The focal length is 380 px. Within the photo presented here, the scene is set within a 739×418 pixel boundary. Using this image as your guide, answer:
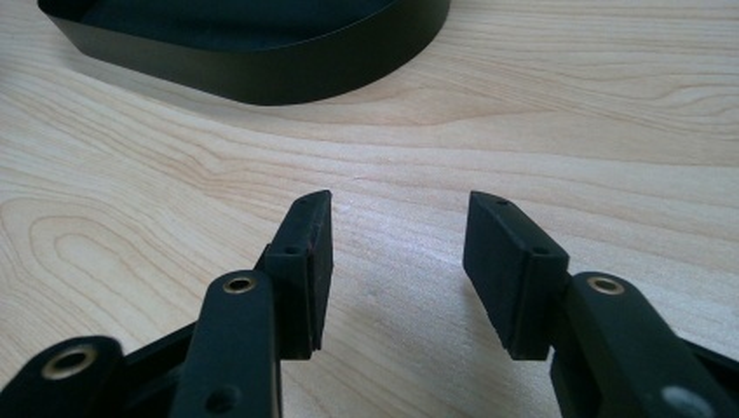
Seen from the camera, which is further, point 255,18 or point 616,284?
point 255,18

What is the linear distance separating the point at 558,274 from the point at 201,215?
0.13m

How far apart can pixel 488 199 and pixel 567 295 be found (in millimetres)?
32

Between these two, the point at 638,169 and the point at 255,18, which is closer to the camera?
the point at 638,169

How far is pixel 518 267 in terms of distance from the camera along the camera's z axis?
0.07 meters

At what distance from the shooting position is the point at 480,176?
0.14m

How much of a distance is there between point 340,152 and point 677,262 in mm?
118

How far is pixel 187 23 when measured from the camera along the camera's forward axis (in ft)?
0.82

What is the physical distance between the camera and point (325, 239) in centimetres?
9.2

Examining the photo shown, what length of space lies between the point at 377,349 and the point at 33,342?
124mm

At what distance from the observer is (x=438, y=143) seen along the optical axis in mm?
149

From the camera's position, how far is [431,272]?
0.12 metres

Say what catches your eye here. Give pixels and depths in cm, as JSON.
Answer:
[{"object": "tray wall", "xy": [260, 74], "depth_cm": 16.7}]

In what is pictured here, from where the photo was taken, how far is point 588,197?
12.3cm

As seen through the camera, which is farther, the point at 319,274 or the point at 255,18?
the point at 255,18

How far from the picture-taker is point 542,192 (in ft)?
0.42

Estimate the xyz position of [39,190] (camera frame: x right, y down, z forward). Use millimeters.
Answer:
(-160, -9, 183)

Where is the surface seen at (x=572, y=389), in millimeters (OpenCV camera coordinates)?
(35, 31, 65)
